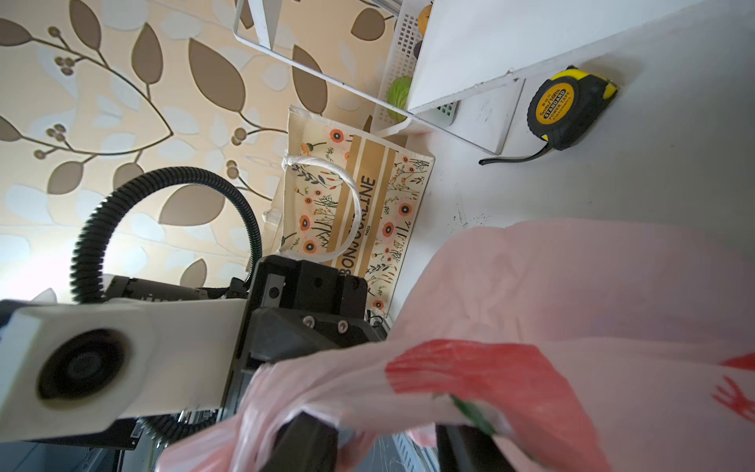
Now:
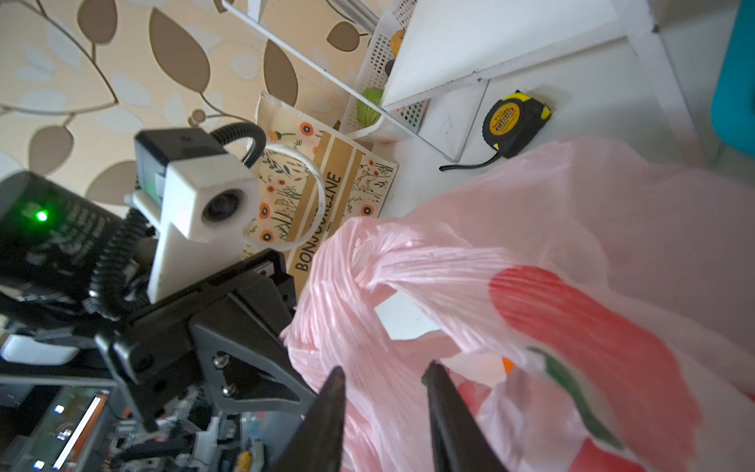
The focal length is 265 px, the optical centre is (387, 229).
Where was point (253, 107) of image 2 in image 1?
[285, 121]
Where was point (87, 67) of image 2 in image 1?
[145, 106]
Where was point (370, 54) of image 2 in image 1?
[397, 39]
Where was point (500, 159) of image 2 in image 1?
[551, 151]
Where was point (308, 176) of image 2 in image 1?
[343, 183]
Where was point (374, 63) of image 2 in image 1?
[402, 47]
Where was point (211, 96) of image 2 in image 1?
[248, 114]
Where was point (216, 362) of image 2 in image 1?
hidden
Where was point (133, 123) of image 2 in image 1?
[187, 150]
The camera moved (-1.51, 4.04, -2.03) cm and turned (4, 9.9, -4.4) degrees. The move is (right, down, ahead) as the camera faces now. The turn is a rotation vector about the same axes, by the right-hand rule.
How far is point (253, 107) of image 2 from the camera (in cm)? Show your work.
Match in image 1: (285, 121)
Lens distortion: small, but non-square pixels can throw off triangulation
Depth by eye ≈ 67.0 cm
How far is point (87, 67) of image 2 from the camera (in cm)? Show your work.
Match in image 1: (145, 106)
Lens distortion: small, but non-square pixels can throw off triangulation
Depth by eye ≈ 52.4 cm
